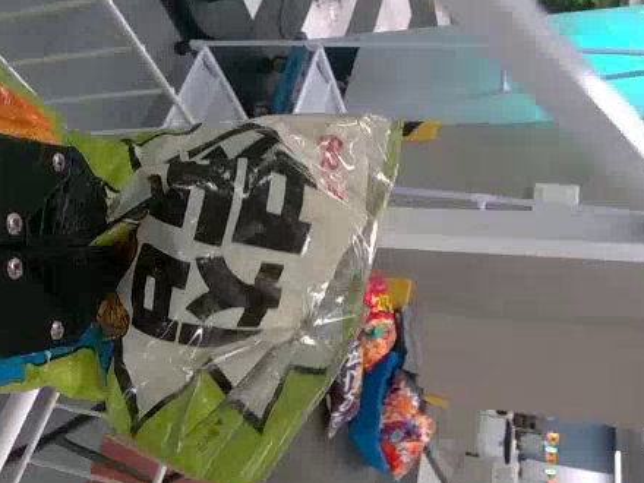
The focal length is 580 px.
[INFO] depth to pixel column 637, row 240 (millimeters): 235
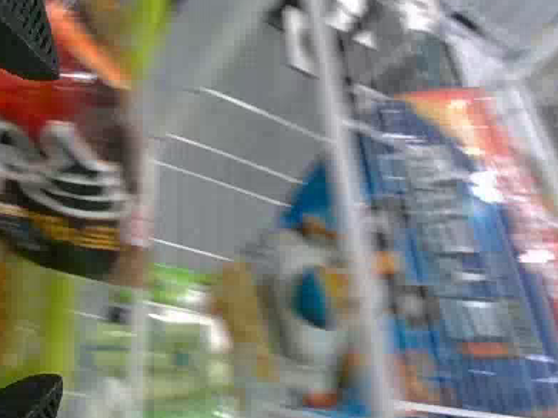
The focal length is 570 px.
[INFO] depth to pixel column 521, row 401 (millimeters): 368
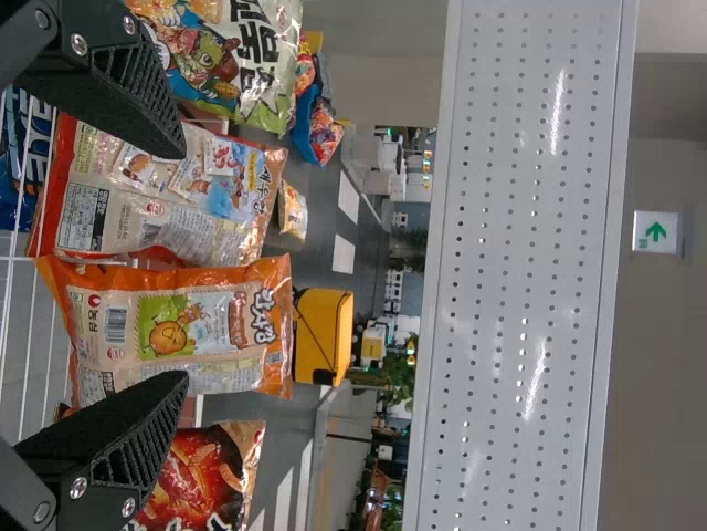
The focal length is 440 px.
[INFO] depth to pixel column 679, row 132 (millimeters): 2009
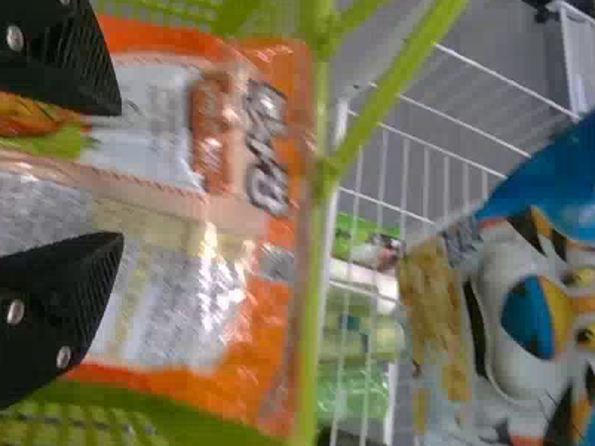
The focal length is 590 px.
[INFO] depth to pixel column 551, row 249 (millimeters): 387
